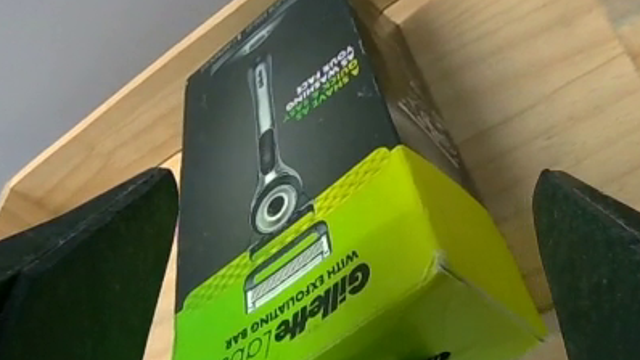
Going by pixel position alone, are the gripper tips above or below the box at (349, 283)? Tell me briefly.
In the photo, the gripper tips are above the box at (349, 283).

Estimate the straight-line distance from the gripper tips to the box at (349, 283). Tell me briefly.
Looks like 3.5 cm.

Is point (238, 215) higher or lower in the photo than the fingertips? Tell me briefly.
In the photo, point (238, 215) appears lower than the fingertips.

